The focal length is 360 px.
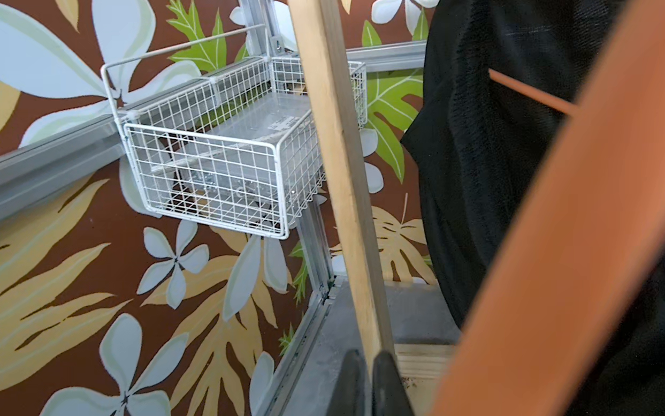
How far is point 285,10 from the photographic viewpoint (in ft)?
1.709

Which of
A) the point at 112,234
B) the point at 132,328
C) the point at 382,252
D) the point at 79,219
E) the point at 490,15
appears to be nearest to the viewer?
the point at 490,15

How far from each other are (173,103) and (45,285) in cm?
17.7

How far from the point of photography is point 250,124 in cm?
43.6

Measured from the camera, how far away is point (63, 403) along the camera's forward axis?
33.3cm

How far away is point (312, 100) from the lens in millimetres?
205

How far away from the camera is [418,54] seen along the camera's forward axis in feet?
1.516

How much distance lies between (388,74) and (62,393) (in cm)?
47.6

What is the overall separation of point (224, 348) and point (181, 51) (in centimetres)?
36.0

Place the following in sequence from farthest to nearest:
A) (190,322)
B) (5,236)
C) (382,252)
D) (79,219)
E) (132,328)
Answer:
(382,252) → (190,322) → (132,328) → (79,219) → (5,236)

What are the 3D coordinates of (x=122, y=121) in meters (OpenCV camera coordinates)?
(-0.177, -0.071, 0.318)

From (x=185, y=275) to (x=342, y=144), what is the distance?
30.7 centimetres

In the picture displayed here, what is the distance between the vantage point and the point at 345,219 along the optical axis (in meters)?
0.244

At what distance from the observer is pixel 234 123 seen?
1.451ft

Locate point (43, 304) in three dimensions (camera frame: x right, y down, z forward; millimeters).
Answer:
(-223, 67, 311)

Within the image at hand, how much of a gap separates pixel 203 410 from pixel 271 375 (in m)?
0.159

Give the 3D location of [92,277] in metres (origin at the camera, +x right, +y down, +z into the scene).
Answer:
(-0.208, 0.054, 0.345)

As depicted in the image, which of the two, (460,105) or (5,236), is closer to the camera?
(460,105)

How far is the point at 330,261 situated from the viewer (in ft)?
2.456

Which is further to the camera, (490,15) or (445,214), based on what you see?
(445,214)

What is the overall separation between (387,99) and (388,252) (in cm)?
28.4

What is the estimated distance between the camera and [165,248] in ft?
1.364

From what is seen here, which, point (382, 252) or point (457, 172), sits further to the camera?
point (382, 252)
